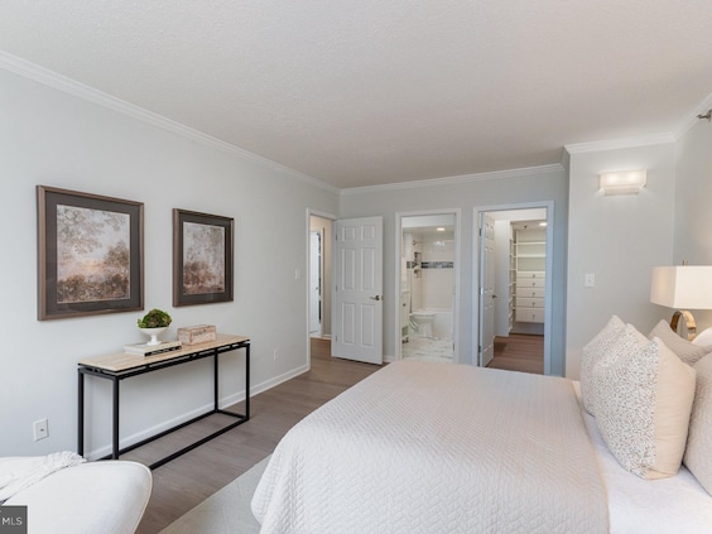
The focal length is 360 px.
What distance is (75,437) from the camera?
91.1 inches

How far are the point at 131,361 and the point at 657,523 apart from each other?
2.58m

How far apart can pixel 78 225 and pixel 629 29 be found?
3.27 m

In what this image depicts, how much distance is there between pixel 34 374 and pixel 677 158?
5009 millimetres

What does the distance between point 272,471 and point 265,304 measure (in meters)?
2.48

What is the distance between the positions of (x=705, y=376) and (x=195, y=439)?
9.98 feet

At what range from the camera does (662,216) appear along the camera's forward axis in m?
3.25

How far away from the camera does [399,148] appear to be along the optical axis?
354cm

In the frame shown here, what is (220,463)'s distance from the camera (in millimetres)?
2442

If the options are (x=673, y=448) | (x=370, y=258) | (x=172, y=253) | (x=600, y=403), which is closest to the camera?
(x=673, y=448)

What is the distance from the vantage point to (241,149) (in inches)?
139

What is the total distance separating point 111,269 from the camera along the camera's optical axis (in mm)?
2474

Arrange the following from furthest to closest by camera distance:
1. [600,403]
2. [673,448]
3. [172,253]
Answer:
[172,253] > [600,403] > [673,448]

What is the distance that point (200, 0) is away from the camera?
1558mm

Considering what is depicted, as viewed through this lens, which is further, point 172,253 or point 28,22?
point 172,253

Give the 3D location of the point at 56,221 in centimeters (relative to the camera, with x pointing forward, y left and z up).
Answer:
(218, 185, 28)

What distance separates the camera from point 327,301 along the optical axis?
23.5ft

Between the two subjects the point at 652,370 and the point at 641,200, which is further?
the point at 641,200

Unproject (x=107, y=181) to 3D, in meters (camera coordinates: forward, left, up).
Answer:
(2.48, 1.73, 0.60)

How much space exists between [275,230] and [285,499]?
2987mm

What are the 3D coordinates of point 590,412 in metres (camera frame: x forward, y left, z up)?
(1.82, -1.14, -0.71)

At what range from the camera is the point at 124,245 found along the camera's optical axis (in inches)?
101

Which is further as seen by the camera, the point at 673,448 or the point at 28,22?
the point at 28,22
